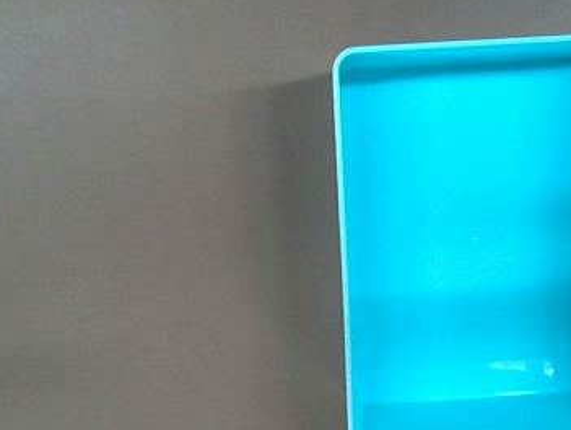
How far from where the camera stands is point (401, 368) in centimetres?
49.9

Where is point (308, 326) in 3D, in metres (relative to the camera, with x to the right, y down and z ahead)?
(0.018, 0.088, 0.492)

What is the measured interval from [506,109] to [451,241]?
105 millimetres

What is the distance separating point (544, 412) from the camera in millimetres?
476

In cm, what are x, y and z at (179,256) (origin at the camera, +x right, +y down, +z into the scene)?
(-8.0, 3.2, 48.1)

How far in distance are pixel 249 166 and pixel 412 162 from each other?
0.120 m

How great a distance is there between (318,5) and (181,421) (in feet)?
1.105

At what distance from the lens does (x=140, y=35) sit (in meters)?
0.450

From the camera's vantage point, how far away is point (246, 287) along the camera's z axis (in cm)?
48.5

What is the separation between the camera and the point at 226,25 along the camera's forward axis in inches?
17.60

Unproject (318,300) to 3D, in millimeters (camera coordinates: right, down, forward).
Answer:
(26, 67, 489)

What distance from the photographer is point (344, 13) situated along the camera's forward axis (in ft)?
1.463

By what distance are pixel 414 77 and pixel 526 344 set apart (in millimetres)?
232

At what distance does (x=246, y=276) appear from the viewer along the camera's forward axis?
1.586 feet

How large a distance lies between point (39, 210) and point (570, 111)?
39.9 centimetres

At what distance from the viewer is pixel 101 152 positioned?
46.7 cm

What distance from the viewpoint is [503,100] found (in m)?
0.456

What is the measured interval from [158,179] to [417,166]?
191 mm
